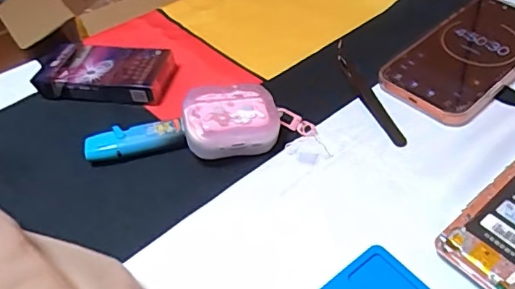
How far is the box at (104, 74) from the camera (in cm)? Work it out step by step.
Opposite edges: (38, 70), (172, 79)
Physical span across the view ≈ 11.0 cm
Apparent span = √((172 - 38)² + (79 - 70)²) = 134 px
Focal length ≈ 510 px
Distance = focal length × physical span / apparent span = 510 × 11.0 / 134 = 41.9 cm
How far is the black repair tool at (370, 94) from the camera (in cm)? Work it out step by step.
Opposite edges: (336, 48), (401, 148)
Physical span across the view ≈ 9.5 cm
Apparent span = √((401 - 336)² + (148 - 48)²) = 119 px
Distance = focal length × physical span / apparent span = 510 × 9.5 / 119 = 40.7 cm
